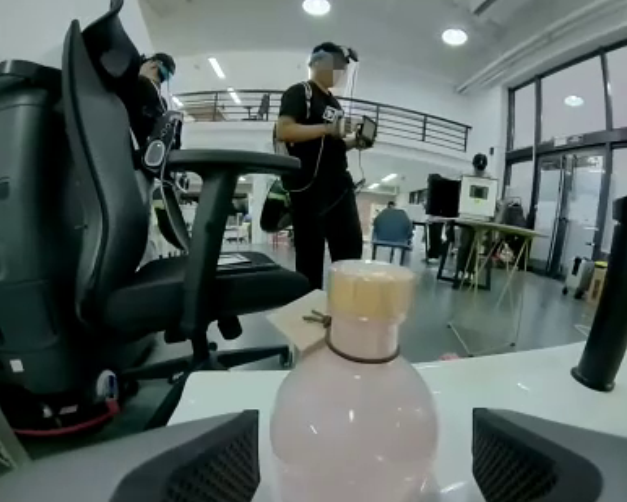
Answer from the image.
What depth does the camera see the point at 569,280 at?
2.213 metres or so.
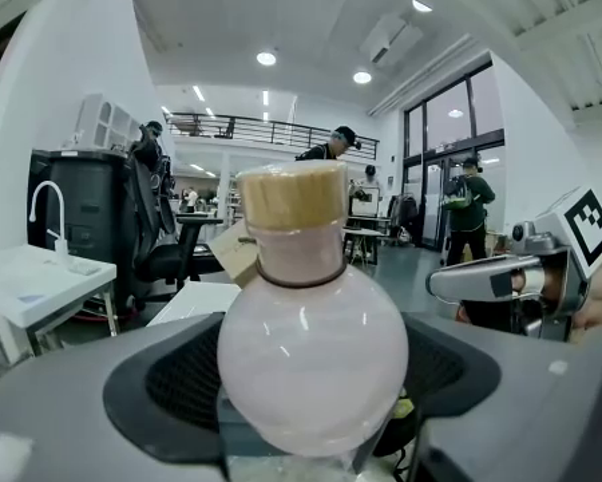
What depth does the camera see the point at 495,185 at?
3.011 metres or so.
